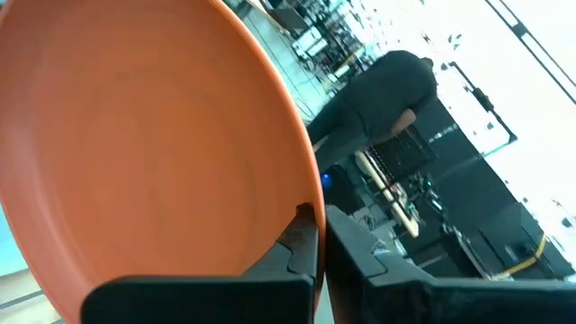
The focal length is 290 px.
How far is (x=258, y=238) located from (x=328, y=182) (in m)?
2.414

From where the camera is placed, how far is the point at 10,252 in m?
0.259

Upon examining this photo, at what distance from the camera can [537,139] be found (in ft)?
8.530

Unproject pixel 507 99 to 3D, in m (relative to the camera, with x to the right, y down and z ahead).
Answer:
(2.034, -0.592, 2.700)

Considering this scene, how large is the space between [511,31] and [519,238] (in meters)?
1.826

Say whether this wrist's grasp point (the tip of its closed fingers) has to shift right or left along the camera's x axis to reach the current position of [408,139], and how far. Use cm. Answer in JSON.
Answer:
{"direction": "right", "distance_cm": 91.9}

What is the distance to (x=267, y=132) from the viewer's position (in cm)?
11.4

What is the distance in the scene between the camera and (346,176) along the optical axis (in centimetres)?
247.7

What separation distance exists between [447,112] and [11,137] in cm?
318.2

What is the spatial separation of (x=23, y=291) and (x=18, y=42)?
0.288m

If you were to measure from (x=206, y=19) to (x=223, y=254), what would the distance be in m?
0.104

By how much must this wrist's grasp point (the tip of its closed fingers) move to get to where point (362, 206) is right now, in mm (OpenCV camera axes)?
(587, 341, 2289)

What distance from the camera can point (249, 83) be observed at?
10.9 cm

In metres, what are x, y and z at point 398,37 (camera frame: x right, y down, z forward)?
(1.275, -1.472, 3.402)

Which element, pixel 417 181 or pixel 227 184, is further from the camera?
pixel 417 181

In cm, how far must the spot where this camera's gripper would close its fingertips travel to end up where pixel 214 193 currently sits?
5.6

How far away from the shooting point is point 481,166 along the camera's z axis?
8.624ft

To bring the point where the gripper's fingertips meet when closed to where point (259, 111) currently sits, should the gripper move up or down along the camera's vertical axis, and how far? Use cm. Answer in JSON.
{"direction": "up", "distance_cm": 3.8}

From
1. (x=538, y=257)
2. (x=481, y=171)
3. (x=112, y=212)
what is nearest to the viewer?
(x=112, y=212)

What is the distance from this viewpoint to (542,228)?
230.6 cm

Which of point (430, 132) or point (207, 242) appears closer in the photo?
point (207, 242)

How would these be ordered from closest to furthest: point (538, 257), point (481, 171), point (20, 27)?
point (20, 27) < point (538, 257) < point (481, 171)

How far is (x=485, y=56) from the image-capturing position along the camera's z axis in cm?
277.2

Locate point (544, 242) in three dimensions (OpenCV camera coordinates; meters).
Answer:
(2.013, 0.629, 2.277)

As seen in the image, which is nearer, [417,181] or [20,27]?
[20,27]

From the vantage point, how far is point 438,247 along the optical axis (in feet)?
8.705

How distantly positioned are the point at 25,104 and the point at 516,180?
3404 millimetres
